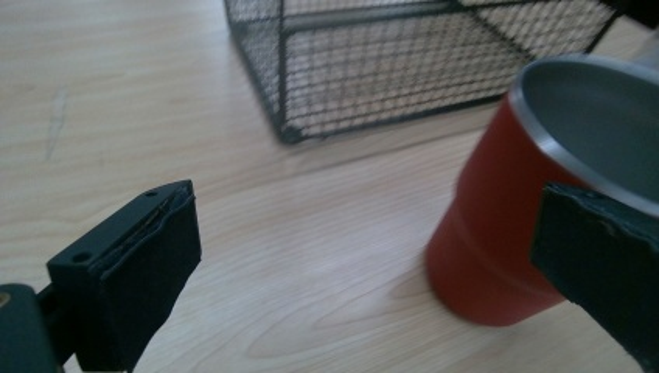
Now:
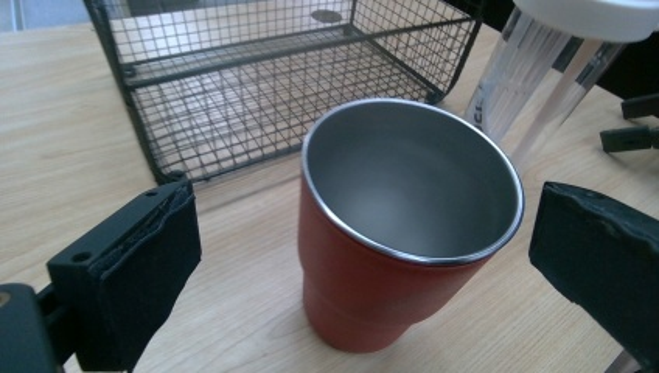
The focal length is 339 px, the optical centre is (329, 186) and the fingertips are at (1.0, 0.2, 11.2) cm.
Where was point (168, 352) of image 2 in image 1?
[295, 294]
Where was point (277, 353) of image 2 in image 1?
[398, 313]
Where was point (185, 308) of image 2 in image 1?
[308, 256]
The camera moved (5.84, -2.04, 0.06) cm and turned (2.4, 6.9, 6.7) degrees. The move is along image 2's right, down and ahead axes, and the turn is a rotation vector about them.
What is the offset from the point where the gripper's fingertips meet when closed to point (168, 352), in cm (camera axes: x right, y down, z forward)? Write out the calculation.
In image 1: (295, 294)
Lens distortion: small
Without the rotation = (295, 294) rotated by (-2.4, -6.9, -6.7) degrees = (267, 318)
Disparity in x = 267 − 168 = 99 px
Pixels from centre = 267 − 329 = -62 px
Depth = (focal length × move right − pixels from centre × move ahead) ÷ disparity = (339 × 5.84 − (-62) × 0.06) ÷ 99 = (1979.76 − (-3.72)) ÷ 99 = 1983.48 ÷ 99 = 20.0 cm
Right of the camera = (x − centre x) × depth ÷ focal length = (168 − 329) × 20.0 ÷ 339 = -9.5 cm
Down from the camera = (y − centre y) × depth ÷ focal length = (352 − 186) × 20.0 ÷ 339 = 9.8 cm
Offset = (right, down, depth) − fingertips = (-9.5, 9.8, 20.0) − (1.0, 0.2, 11.2) = (-10.5, 9.6, 8.8) cm
Between the fingers? no
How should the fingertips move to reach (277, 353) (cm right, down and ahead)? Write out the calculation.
In image 1: (398, 313)
Lens distortion: small
Without the rotation = (398, 313) rotated by (-2.4, -6.9, -6.7) degrees = (372, 320)
Disparity in x = 372 − 277 = 95 px
Pixels from centre = 372 − 329 = 43 px
Depth = (focal length × move right − pixels from centre × move ahead) ÷ disparity = (339 × 5.84 − 43 × 0.06) ÷ 95 = (1979.76 − 2.58) ÷ 95 = 1977.18 ÷ 95 = 20.8 cm
Right of the camera = (x − centre x) × depth ÷ focal length = (277 − 329) × 20.8 ÷ 339 = -3.2 cm
Down from the camera = (y − centre y) × depth ÷ focal length = (353 − 186) × 20.8 ÷ 339 = 10.2 cm
Offset = (right, down, depth) − fingertips = (-3.2, 10.2, 20.8) − (1.0, 0.2, 11.2) = (-4.2, 10.0, 9.6) cm
Between the fingers? no
